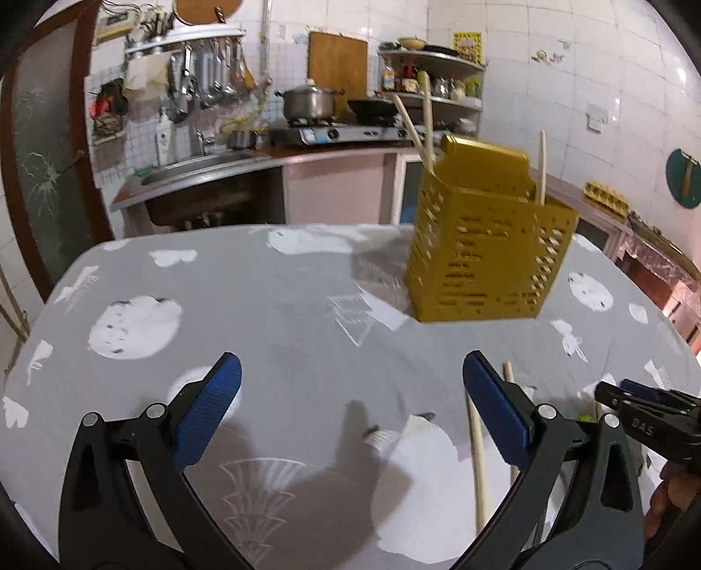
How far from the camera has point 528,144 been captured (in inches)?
52.63

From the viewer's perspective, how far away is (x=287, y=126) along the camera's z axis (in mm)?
1051

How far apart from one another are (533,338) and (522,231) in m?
0.115

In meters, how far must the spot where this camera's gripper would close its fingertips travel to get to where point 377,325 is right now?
0.113

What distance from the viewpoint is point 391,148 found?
1136 millimetres

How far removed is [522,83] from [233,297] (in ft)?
6.580

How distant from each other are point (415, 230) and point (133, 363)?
30.1 cm

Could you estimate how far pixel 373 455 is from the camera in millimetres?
146

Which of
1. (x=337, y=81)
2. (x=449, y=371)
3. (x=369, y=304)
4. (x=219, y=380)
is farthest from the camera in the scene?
(x=337, y=81)

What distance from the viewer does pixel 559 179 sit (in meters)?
1.201

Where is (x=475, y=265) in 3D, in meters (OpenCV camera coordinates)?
(0.106, -0.012, 0.214)

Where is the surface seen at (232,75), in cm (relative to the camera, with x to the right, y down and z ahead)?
(-57.8, -99.6, 95.1)

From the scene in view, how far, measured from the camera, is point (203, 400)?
7.4 cm

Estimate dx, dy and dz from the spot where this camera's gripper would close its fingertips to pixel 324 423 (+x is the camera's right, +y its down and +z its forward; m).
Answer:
(-0.017, 0.062, 0.033)

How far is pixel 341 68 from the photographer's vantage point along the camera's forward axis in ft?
4.202

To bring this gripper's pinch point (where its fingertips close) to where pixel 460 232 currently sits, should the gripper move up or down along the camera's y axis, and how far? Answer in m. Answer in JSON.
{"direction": "up", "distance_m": 0.071}

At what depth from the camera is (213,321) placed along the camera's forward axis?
22.9cm

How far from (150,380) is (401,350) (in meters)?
0.216

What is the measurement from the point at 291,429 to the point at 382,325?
0.402 ft

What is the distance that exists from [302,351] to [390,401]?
8.1cm

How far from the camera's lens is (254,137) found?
114.2 cm

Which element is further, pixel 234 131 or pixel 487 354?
pixel 234 131

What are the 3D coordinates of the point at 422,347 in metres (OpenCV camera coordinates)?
(0.061, 0.059, 0.222)

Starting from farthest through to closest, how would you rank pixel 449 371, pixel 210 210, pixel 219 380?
pixel 210 210
pixel 449 371
pixel 219 380

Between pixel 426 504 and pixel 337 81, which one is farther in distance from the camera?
pixel 337 81

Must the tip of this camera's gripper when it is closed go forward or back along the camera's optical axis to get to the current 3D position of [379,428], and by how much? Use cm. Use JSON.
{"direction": "forward", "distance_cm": 3.2}
